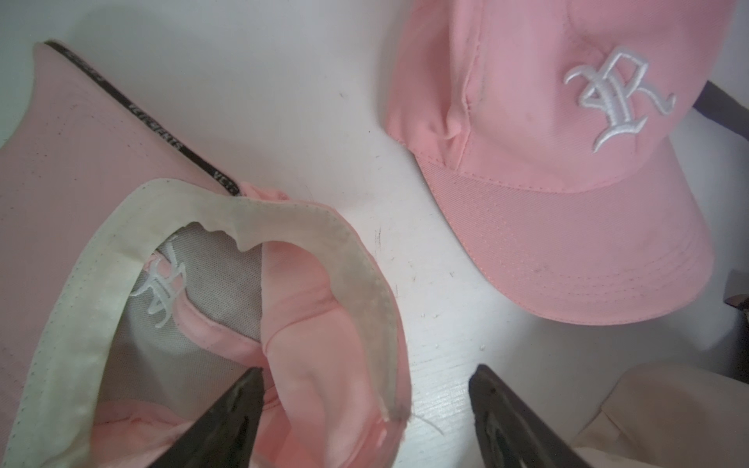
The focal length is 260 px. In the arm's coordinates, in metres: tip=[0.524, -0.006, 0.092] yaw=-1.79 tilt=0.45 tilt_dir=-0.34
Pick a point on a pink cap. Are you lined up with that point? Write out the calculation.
Pink cap: pixel (542, 94)
Spot straight below the gripper: (363, 308)
Offset right in the picture ≈ 0.083 m
Offset up in the picture ≈ 0.110 m
Picture right, in the arm's axes = (cos(yaw), sin(yaw)) = (cos(-1.79), sin(-1.79)) = (-0.217, -0.976)
Picture up, in the arm's axes = (-sin(yaw), cos(yaw)) = (0.976, -0.217)
Move = offset right * picture right + offset up * picture up = 0.083 * (-0.217, -0.976) + 0.110 * (0.976, -0.217) = (0.089, -0.105) m
Target = tip + move = (0.524, -0.006) + (0.089, -0.105) = (0.613, -0.111) m
Distance to move = sqrt(0.089^2 + (-0.105)^2) = 0.138 m
Lined up (within 0.02 m)? 0.138 >= 0.02, so no
